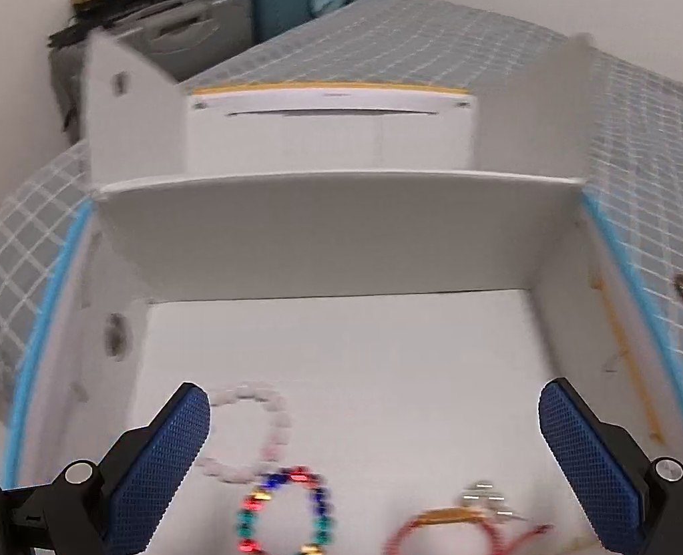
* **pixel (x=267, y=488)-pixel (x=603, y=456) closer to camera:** pixel (x=603, y=456)
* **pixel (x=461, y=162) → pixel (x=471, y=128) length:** 4.5 centimeters
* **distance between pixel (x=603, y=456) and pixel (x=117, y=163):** 31.3 centimeters
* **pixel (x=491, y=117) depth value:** 40.6 centimeters
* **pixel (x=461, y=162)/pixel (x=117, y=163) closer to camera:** pixel (x=117, y=163)
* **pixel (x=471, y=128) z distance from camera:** 44.7 centimeters
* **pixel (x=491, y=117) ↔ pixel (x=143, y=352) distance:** 40.9 centimeters
